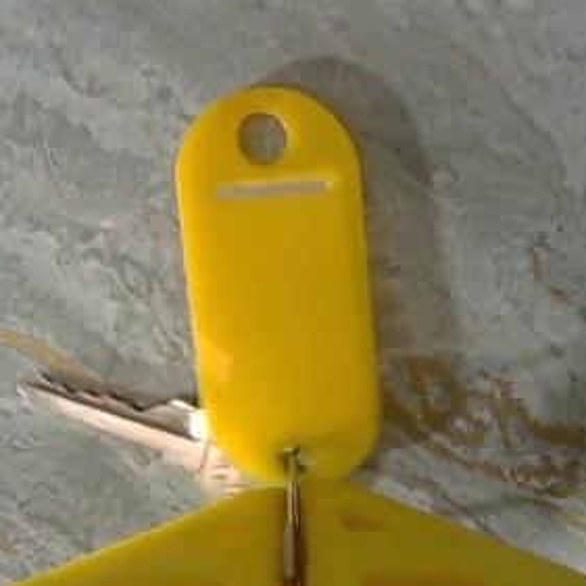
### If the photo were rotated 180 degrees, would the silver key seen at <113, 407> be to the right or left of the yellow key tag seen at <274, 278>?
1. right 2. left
1. right

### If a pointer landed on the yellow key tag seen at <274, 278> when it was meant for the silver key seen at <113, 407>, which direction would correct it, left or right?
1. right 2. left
2. left

